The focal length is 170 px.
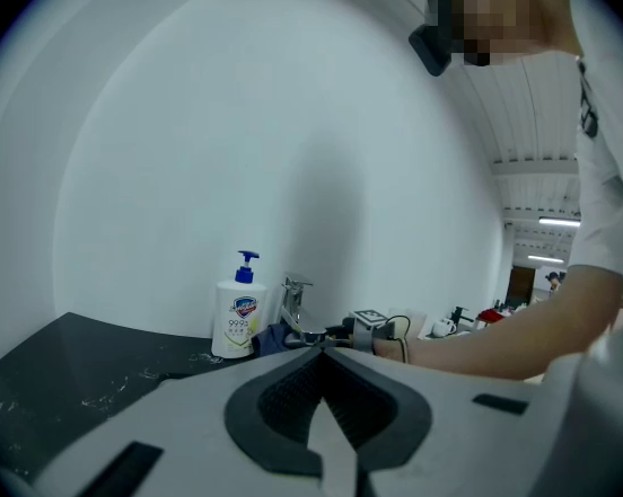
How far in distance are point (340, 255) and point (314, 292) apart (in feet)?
0.406

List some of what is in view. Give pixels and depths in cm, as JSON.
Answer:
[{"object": "faucet", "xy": [292, 303], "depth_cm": 31.2}]

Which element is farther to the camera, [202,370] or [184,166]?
[184,166]

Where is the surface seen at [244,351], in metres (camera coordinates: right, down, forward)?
(-0.127, 0.188, 0.273)

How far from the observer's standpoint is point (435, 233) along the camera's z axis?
2.321ft

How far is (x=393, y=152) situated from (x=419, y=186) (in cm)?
19.6

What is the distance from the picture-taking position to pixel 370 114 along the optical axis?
486 millimetres

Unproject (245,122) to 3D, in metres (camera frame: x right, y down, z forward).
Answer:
(-0.150, -0.288, 0.331)

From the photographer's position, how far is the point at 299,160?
0.393m

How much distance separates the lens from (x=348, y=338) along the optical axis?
9.87 inches

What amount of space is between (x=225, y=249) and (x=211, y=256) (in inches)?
1.22

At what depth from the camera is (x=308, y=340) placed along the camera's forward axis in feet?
0.726

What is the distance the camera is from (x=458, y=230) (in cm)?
86.6

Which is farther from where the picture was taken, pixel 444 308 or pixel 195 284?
pixel 444 308

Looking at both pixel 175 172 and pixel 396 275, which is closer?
pixel 175 172

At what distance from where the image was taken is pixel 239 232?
13.67 inches

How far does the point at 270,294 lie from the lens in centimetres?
38.1

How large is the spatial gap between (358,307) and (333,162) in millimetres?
434
